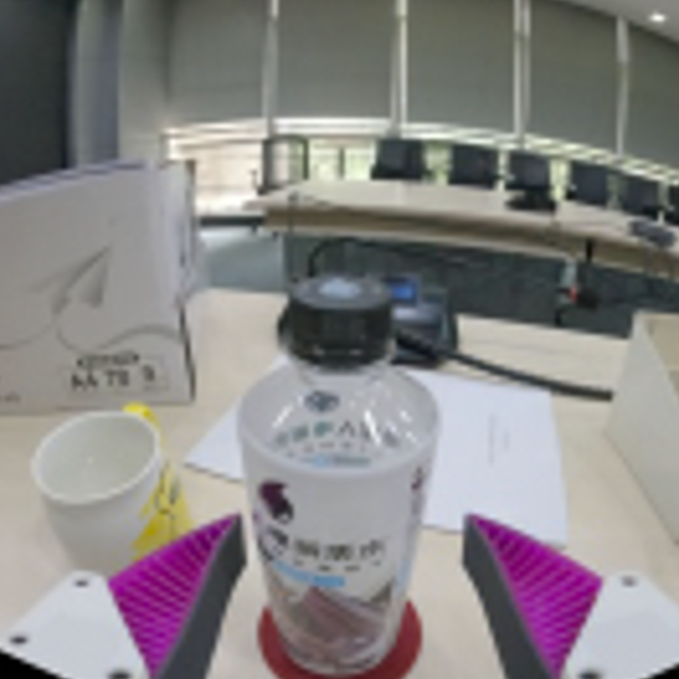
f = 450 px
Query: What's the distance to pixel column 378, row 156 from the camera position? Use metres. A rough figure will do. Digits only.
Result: 4.14
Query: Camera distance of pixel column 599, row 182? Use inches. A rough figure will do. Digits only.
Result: 158
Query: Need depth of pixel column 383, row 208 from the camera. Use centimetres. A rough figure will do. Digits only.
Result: 159
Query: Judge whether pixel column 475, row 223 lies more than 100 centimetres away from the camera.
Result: Yes.
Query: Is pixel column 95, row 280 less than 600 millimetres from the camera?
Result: Yes.
